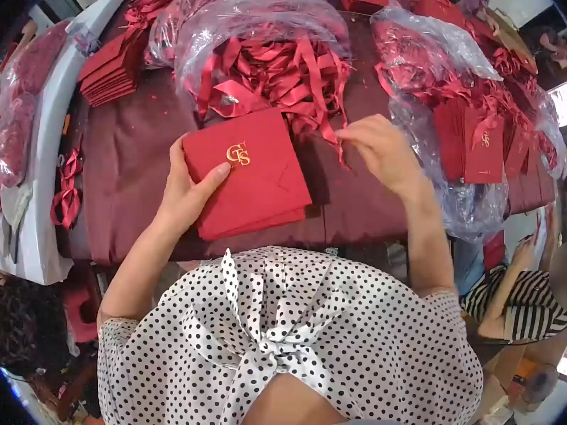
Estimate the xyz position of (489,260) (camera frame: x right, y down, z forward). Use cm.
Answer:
(77.5, 18.6, 52.6)

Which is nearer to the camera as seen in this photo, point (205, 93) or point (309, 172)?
point (205, 93)

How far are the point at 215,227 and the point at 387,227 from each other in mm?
259

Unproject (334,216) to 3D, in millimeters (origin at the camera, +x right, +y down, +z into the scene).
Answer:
(77, 6, 321)

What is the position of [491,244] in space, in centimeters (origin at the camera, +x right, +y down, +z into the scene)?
(79.3, 12.7, 53.3)

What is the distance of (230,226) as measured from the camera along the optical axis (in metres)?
0.259

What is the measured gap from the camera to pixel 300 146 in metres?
0.319

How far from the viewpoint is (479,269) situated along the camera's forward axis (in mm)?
549

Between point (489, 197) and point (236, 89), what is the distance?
54.6cm

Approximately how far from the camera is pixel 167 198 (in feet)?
0.770

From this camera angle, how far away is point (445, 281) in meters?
0.264

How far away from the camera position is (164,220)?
0.741 feet

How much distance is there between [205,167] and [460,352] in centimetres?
35.4

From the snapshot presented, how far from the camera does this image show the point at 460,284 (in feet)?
1.924

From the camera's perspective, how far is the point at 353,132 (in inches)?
10.12

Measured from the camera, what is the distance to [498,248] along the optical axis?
0.519m

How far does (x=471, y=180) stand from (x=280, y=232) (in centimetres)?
35.1

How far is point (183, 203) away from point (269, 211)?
0.104m

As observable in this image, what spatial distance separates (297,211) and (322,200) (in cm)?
6.7
